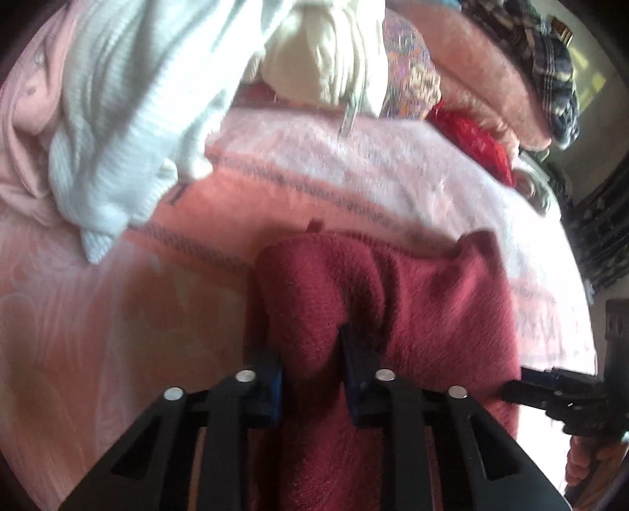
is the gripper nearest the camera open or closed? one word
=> Open
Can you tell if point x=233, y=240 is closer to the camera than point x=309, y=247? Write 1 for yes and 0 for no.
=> 0
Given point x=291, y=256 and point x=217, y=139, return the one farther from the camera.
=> point x=217, y=139
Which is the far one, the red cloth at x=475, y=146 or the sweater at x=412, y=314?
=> the red cloth
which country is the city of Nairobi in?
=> Nairobi is in Kenya.
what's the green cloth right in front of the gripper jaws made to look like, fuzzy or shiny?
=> Fuzzy, but it's maroon, not green
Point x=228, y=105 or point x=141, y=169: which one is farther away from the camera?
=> point x=228, y=105
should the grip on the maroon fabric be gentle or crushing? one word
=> Gentle
